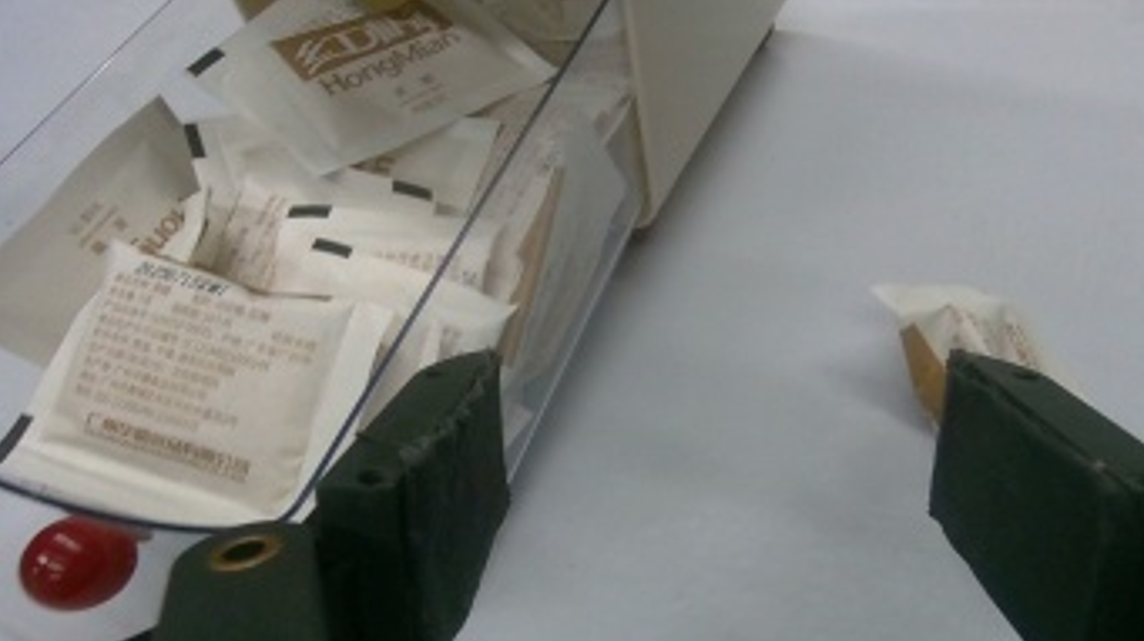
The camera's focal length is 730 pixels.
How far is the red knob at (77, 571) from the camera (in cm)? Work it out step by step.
Physical span ~ 1.6 cm
Edge pixels: (77, 518), (77, 609)
Span in pixels = 609 - 518 = 91 px
Depth = focal length * physical span / span in pixels = 730 * 1.6 / 91 = 12.8 cm
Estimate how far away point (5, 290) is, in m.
0.160
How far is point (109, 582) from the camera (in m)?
0.134
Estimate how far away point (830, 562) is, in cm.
15.2
